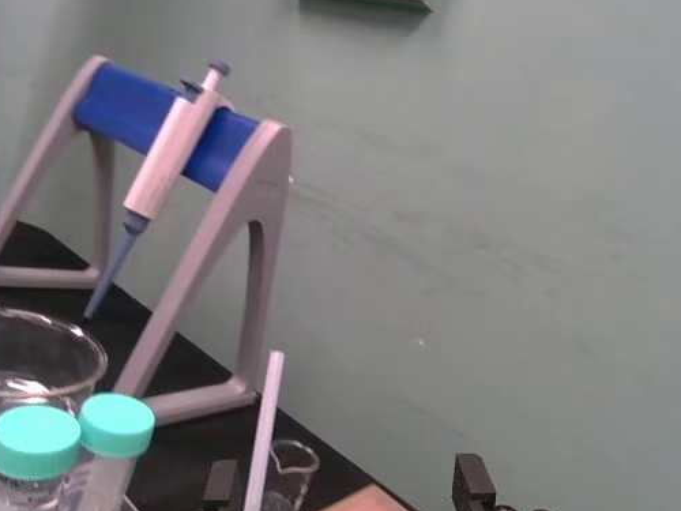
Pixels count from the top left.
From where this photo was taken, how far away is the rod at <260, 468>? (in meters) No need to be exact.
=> The depth is 0.23 m.
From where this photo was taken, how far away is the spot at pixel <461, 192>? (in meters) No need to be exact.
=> The depth is 0.74 m.
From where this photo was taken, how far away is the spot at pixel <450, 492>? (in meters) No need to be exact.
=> The depth is 0.73 m.
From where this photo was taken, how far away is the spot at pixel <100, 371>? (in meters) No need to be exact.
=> The depth is 0.28 m.
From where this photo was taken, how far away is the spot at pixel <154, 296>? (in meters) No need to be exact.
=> The depth is 1.10 m.
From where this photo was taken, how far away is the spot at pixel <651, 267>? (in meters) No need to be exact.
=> The depth is 0.61 m.
